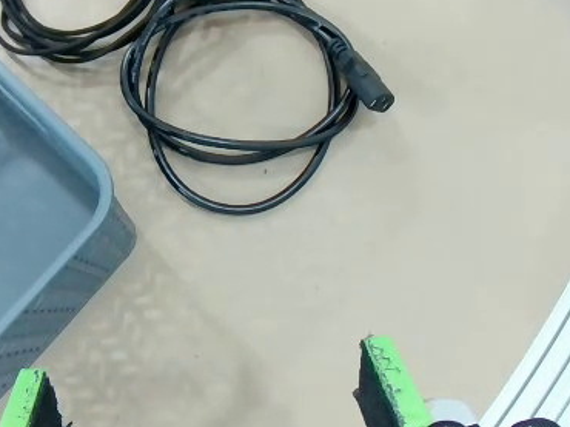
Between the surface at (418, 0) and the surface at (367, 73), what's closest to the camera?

surface at (367, 73)

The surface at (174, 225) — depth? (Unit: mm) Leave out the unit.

357

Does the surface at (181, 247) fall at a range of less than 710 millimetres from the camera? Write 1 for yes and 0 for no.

1

